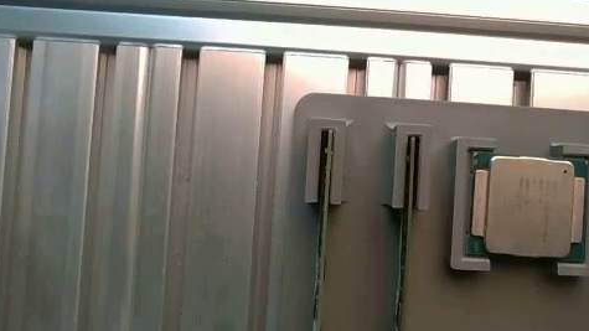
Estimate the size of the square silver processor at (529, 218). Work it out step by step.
True span ≈ 4.3 cm
Edge pixels: (527, 255), (533, 157)
Span in pixels = √((533 - 527)² + (255 - 157)²) = 98 px
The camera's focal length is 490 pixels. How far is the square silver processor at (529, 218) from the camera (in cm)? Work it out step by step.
Depth = focal length · true span / span in pixels = 490 · 4.3 / 98 = 21.5 cm
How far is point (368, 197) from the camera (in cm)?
22.5
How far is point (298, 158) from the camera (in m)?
0.228
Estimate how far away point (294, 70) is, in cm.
23.4
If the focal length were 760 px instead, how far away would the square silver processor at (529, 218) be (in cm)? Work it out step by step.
Depth = focal length · true span / span in pixels = 760 · 4.3 / 98 = 33.3 cm
